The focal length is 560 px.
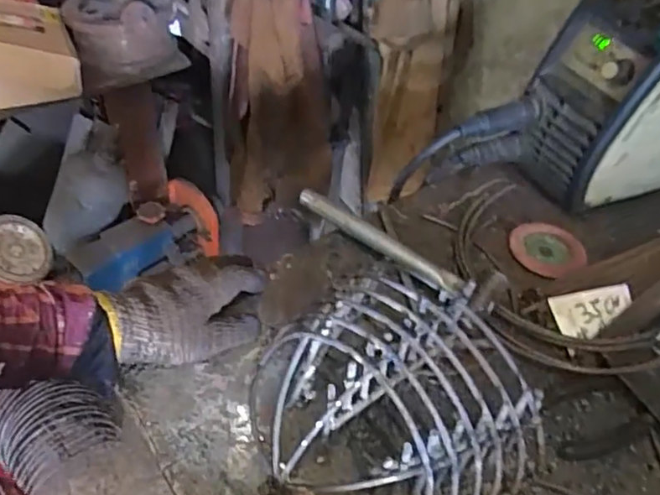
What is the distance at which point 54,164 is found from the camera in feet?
5.528

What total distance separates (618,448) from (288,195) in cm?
100.9

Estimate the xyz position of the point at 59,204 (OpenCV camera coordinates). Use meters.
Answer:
(-0.604, -0.097, 1.200)

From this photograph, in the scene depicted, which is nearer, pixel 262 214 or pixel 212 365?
pixel 212 365

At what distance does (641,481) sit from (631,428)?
0.049 m

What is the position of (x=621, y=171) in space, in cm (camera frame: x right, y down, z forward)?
(34.1, -8.9, 70.7)

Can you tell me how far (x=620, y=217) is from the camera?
0.745m

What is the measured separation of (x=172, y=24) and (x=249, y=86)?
0.312 metres

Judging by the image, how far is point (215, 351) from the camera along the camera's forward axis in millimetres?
510

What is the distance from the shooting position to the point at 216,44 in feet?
3.741

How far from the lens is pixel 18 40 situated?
3.223ft

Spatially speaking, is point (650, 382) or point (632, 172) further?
point (632, 172)

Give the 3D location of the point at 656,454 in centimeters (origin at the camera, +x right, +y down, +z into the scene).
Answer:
(28.2, 18.1, 52.0)

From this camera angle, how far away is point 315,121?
1.149 metres

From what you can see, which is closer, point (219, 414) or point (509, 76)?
point (219, 414)

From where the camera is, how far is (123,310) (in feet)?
1.504

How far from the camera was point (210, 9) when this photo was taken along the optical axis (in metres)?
1.081

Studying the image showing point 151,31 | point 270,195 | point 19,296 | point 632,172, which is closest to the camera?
point 19,296

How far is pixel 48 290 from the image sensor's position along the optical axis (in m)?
0.426

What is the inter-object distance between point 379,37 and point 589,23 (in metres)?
0.494

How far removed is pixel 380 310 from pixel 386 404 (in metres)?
0.102

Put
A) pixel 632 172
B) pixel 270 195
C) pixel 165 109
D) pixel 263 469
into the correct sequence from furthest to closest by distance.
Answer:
pixel 165 109 > pixel 270 195 > pixel 632 172 > pixel 263 469

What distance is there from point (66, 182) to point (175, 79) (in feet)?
1.492
